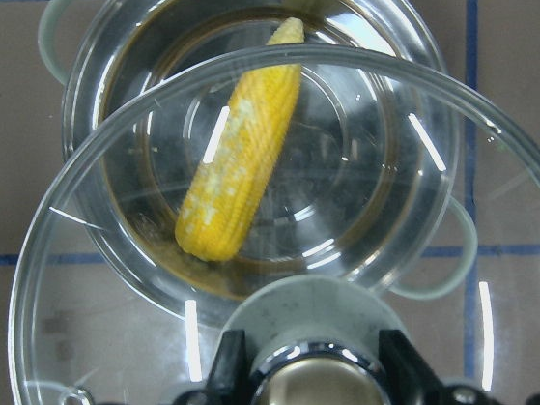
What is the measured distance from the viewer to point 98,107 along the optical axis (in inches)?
11.14

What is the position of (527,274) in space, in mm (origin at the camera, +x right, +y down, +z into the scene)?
(235, 66, 401)

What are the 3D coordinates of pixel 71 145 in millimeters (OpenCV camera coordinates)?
(-122, -35, 277)

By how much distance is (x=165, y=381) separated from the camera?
35.0 cm

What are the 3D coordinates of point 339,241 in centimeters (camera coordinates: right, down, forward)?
(5.1, 2.8, 32.9)

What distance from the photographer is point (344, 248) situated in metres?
0.321

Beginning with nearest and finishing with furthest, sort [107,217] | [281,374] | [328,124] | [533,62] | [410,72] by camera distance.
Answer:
[281,374], [410,72], [107,217], [328,124], [533,62]

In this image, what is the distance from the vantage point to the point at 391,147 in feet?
0.989

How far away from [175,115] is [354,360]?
0.772 feet

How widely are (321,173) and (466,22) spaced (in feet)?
0.622

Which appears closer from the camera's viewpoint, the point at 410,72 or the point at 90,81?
the point at 410,72

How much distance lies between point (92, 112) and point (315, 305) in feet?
0.677

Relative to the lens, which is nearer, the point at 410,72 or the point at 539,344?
the point at 410,72

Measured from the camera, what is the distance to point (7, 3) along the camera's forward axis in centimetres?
40.1

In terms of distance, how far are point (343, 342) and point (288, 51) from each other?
112mm

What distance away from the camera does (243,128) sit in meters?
0.302

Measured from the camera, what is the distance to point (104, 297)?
34.9 centimetres

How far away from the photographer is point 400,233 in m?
0.284

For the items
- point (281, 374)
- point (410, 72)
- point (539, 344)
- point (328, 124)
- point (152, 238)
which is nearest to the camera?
point (281, 374)

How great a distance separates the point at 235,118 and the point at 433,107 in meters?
0.128

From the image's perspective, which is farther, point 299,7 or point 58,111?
point 58,111

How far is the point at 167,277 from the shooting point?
0.298 metres

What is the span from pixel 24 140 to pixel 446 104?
1.244 feet
